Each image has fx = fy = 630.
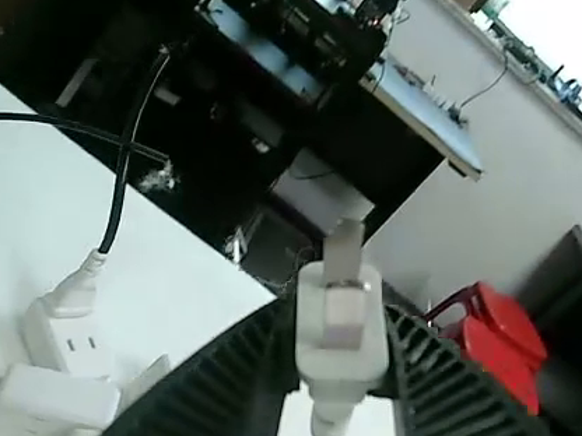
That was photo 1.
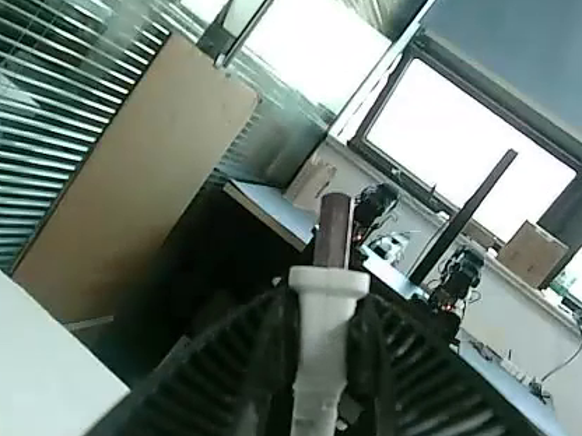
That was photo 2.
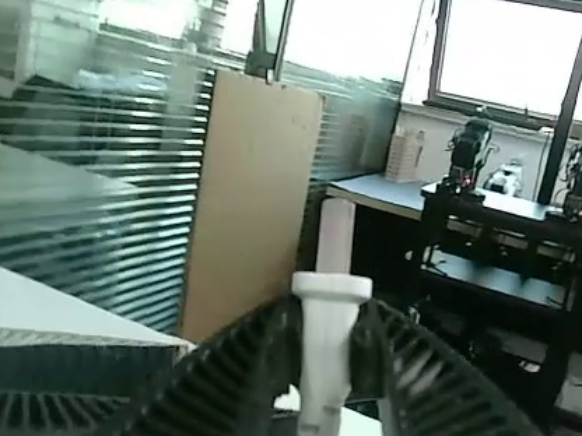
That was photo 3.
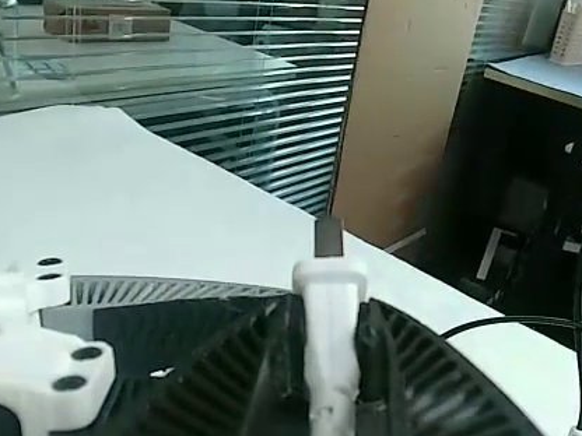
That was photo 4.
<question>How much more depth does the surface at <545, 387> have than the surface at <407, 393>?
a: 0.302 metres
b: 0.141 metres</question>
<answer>a</answer>
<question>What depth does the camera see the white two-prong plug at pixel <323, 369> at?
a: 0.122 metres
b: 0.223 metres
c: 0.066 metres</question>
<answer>a</answer>
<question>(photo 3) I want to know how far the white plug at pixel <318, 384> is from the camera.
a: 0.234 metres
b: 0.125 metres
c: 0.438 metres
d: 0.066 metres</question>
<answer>b</answer>
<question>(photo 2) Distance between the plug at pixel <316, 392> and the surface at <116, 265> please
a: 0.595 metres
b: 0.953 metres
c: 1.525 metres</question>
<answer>c</answer>
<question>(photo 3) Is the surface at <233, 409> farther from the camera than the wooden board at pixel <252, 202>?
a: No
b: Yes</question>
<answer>a</answer>
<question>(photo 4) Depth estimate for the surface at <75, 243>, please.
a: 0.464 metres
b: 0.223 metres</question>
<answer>a</answer>
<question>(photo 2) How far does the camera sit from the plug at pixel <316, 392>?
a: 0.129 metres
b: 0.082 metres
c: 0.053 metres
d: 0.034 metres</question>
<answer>a</answer>
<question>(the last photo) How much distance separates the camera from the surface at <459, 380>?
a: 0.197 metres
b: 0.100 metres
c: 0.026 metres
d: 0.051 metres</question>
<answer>b</answer>
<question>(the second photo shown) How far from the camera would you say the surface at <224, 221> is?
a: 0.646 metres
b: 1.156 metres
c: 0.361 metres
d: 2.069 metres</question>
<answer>d</answer>
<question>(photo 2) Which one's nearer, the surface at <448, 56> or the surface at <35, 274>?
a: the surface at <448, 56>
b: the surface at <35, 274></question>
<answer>b</answer>
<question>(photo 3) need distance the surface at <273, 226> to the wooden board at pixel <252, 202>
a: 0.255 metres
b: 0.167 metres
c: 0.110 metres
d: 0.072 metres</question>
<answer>c</answer>
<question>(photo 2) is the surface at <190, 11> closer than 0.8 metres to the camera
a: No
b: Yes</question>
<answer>a</answer>
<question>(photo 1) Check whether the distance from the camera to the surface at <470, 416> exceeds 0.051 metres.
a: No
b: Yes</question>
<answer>b</answer>
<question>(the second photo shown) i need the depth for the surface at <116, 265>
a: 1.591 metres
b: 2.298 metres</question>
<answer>a</answer>
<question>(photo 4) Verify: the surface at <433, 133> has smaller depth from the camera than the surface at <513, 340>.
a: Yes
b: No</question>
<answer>b</answer>
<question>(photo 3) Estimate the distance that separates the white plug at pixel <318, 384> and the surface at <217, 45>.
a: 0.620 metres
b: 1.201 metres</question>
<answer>b</answer>
